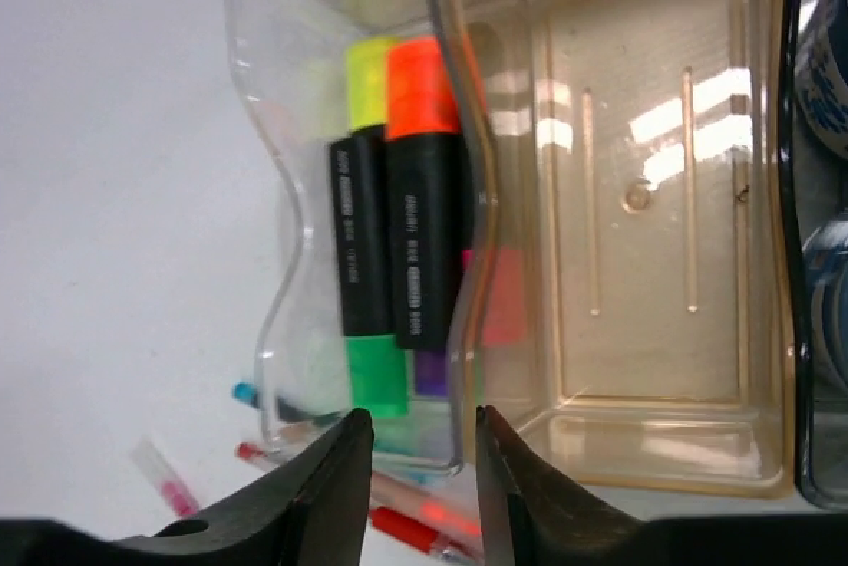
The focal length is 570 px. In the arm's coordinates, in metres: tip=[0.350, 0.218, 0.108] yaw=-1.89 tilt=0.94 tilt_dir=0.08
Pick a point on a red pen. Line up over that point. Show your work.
Red pen: at (412, 532)
Where the gripper would land: (526, 389)
Gap right in the image: about -0.051 m
Gap up in the image: about -0.062 m
Image right, in the arm's axes = (cos(yaw), sin(yaw)) = (cos(-1.89), sin(-1.89)) = (-0.314, -0.949)
Image up, in the arm's axes = (-sin(yaw), cos(yaw)) = (0.949, -0.314)
Move = gap right * image right + gap up * image up = -0.051 * (-0.314, -0.949) + (-0.062) * (0.949, -0.314) = (-0.043, 0.068) m
Goal = tip + move = (0.350, 0.218) + (-0.043, 0.068) = (0.307, 0.286) m
Distance to move = sqrt((-0.043)^2 + 0.068^2) = 0.080 m
Lined up before moving (within 0.02 m)? 0.080 >= 0.02, so no
